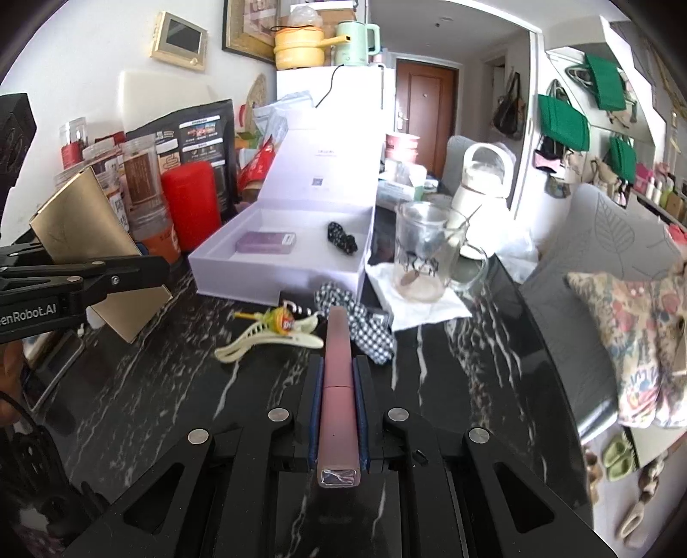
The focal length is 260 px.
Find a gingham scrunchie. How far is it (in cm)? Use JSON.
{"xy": [370, 338], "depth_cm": 24.1}
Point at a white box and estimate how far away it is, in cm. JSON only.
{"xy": [323, 173], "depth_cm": 47.0}
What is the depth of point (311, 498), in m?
0.149
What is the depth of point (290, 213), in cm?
47.4
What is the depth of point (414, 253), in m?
0.278
